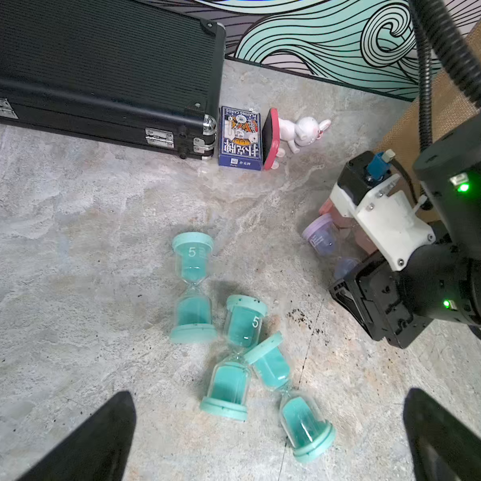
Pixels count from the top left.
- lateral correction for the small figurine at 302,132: Right
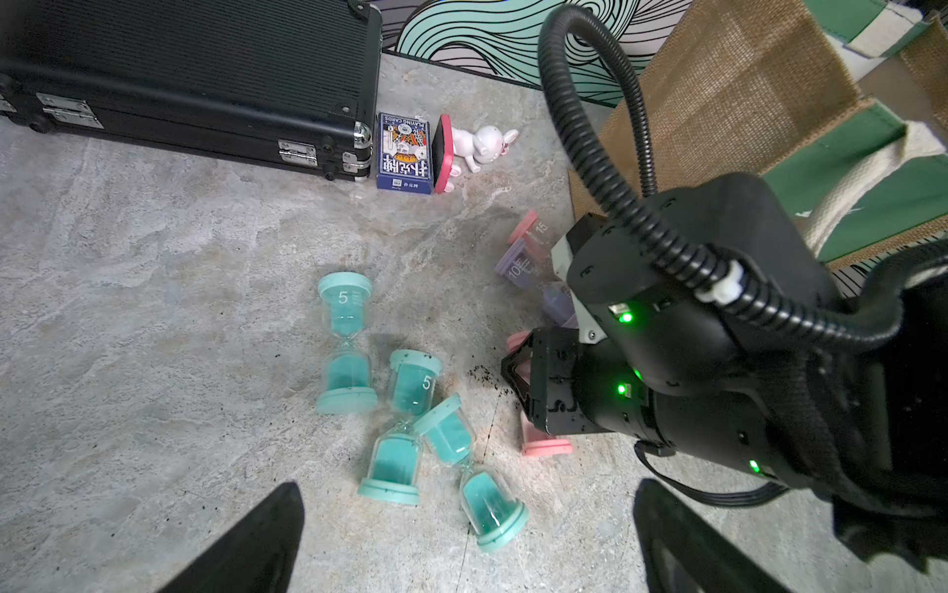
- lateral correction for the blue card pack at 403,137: Left
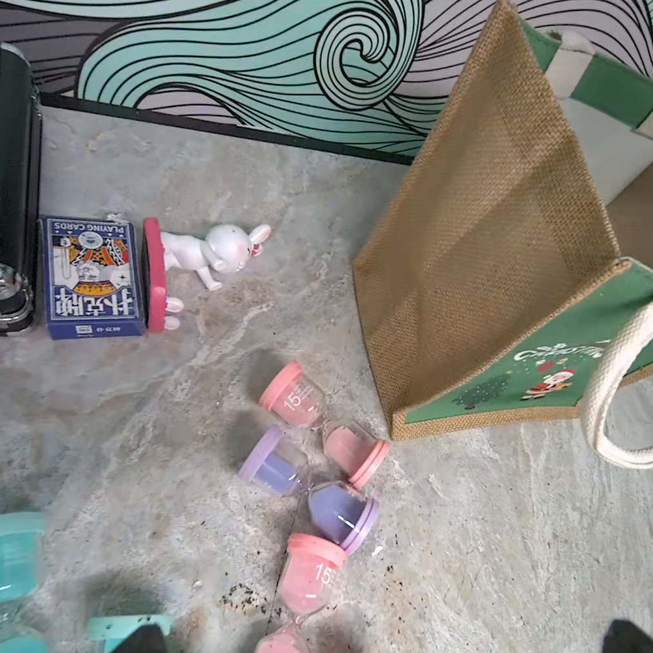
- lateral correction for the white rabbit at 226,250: Left
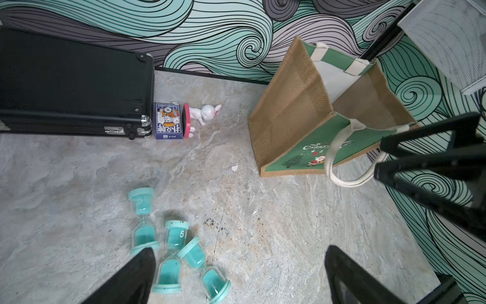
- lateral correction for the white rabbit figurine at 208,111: Left
